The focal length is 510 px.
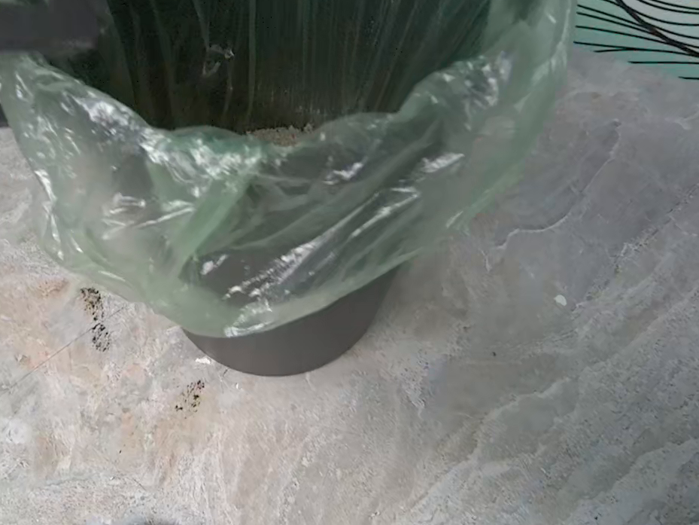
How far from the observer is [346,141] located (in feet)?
0.559

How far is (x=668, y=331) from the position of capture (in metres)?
0.440

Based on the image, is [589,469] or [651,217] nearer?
[589,469]

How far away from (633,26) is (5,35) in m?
0.560

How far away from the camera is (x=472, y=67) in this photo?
191 mm

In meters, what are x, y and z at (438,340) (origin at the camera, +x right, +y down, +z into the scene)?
(0.061, 0.056, 0.407)

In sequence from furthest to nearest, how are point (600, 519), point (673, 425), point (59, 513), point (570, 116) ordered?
point (570, 116) > point (673, 425) > point (600, 519) > point (59, 513)

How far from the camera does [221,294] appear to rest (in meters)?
0.186

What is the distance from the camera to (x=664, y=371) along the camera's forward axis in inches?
16.69

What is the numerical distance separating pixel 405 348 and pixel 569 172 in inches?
8.33

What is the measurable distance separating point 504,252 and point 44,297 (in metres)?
0.372

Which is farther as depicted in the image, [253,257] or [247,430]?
[247,430]

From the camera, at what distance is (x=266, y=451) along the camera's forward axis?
13.67 inches

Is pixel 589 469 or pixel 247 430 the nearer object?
pixel 247 430

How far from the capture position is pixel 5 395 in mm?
327

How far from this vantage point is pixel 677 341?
1.433 feet

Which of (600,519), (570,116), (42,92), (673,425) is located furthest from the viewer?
(570,116)

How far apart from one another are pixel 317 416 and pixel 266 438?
0.039 meters

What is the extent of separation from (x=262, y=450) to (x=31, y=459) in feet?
0.547

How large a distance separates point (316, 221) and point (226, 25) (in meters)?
0.217

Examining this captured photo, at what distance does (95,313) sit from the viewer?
36.8cm

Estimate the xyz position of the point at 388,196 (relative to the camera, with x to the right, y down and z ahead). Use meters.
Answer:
(0.011, -0.021, 0.186)

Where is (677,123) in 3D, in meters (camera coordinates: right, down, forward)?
(0.272, -0.111, 0.537)
